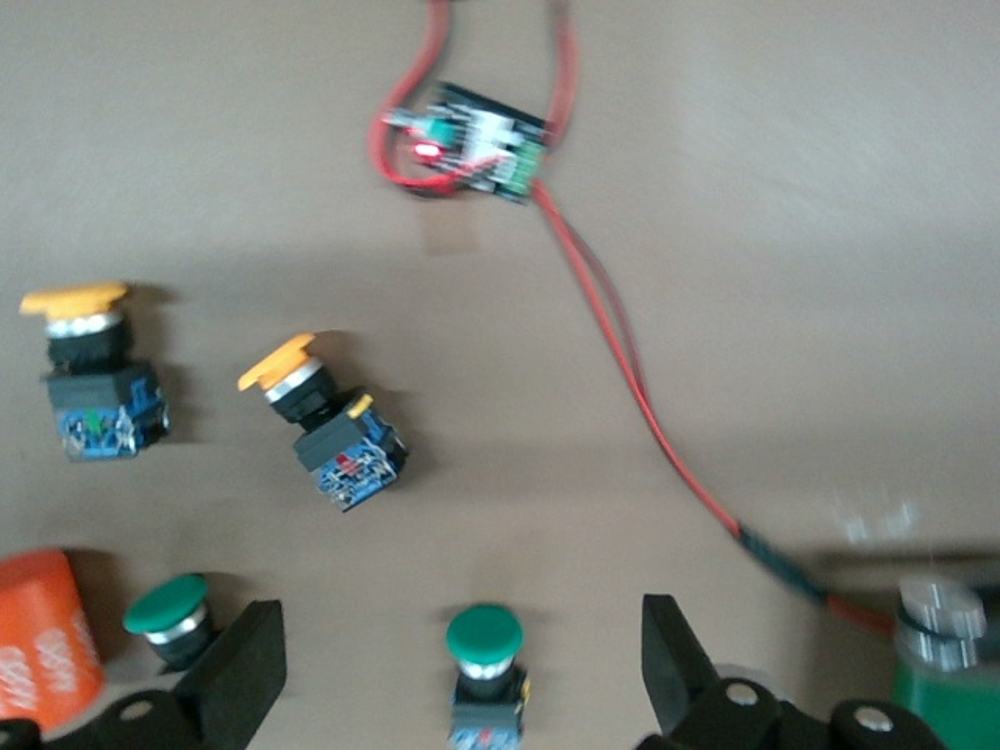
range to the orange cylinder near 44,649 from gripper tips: 26.9 cm
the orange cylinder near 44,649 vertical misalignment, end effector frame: down: 8.3 cm
